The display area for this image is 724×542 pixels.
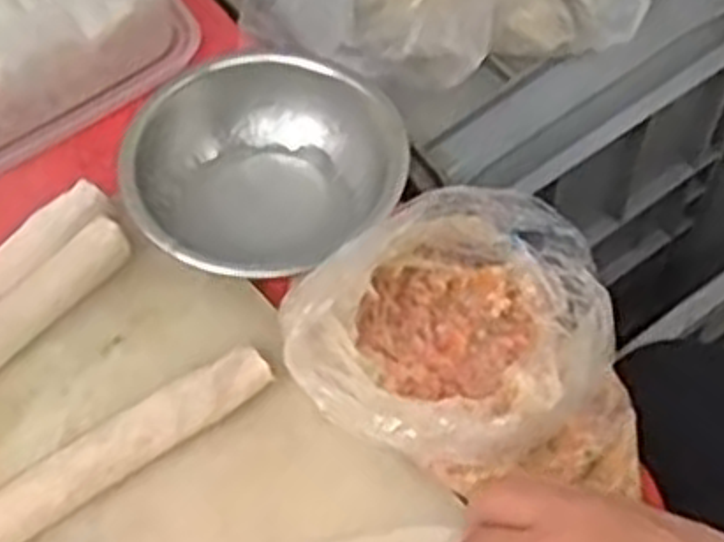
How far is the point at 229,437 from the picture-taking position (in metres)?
0.578

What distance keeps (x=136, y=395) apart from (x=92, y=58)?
0.212m

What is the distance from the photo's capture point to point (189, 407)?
0.570 meters

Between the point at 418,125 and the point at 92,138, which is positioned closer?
the point at 92,138

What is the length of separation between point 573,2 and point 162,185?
0.283 m

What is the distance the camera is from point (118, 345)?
0.610 metres

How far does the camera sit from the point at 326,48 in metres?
0.748

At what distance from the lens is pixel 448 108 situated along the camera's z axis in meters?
0.805

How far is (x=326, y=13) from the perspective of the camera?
0.754m

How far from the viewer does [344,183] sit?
673mm

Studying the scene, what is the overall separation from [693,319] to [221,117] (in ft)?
1.596

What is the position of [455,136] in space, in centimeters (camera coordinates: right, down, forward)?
(6.2, -9.1, 76.2)

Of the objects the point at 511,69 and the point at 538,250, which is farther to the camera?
the point at 511,69

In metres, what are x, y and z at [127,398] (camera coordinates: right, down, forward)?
(-0.126, 0.069, 0.599)

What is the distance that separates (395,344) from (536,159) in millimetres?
248

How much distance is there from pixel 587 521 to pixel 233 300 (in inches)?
9.75

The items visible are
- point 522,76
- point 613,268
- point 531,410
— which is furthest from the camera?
point 613,268

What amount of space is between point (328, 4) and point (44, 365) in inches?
12.43

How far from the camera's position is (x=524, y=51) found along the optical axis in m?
0.778

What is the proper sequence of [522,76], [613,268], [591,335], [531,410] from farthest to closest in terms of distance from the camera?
[613,268] → [522,76] → [591,335] → [531,410]

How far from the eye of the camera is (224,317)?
0.625 metres

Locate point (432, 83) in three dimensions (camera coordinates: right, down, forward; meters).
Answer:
(0.046, -0.123, 0.744)
